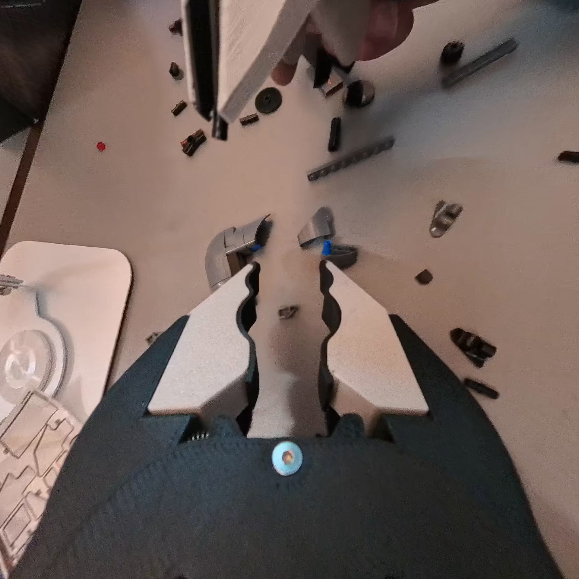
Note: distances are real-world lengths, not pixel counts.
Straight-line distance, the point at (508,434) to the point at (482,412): 11.6 centimeters.
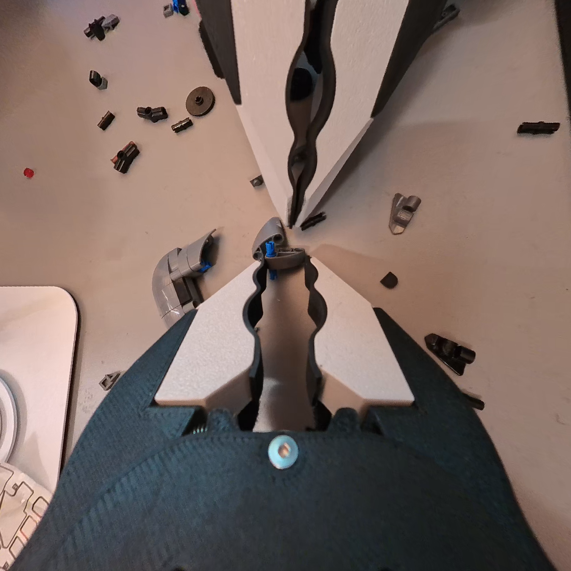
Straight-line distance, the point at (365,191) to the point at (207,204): 11.1 centimeters.
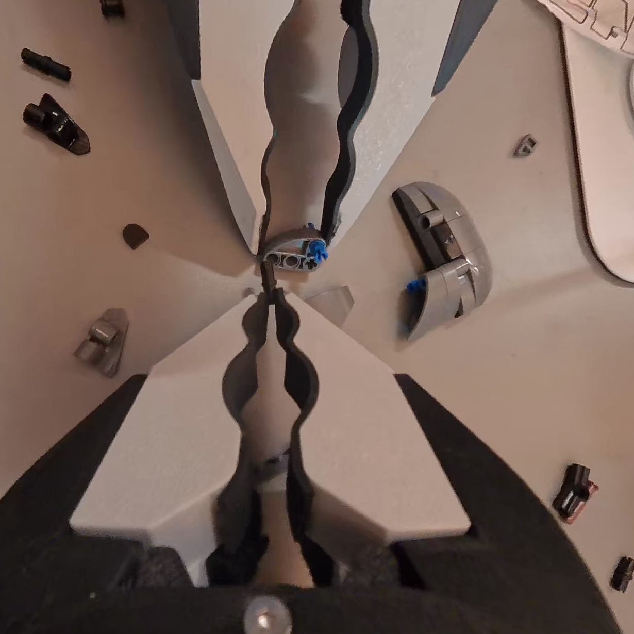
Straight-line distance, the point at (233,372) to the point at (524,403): 16.5 centimeters.
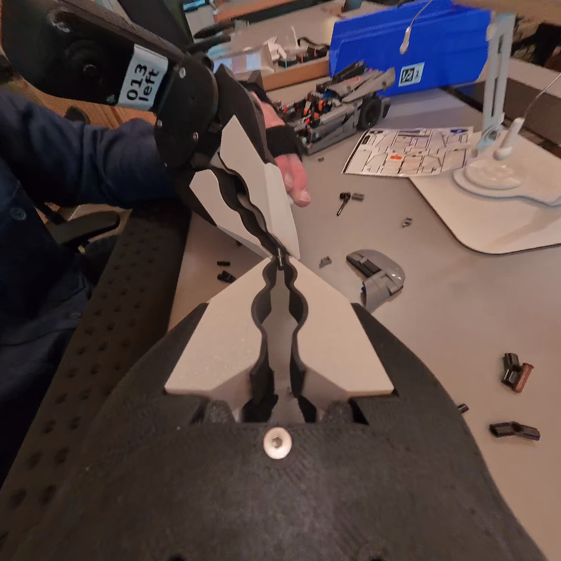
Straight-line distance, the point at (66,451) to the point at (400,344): 25.2 centimeters.
